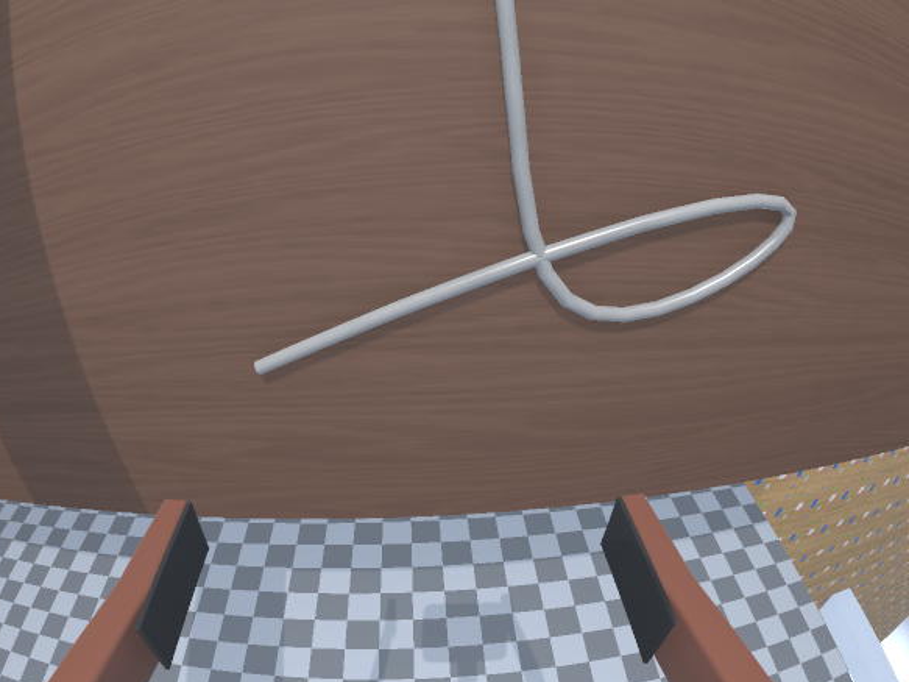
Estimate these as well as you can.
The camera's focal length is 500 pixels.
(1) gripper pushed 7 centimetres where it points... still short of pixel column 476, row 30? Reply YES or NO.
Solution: YES.
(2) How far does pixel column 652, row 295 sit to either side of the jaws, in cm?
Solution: 10.3 centimetres right.
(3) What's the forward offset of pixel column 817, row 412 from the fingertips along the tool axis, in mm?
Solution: 108 millimetres.
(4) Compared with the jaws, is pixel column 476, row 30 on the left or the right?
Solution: Right.
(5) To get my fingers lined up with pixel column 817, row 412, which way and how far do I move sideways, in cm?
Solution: 24.6 centimetres right.
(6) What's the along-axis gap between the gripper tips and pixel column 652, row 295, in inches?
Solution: 4.1 inches.
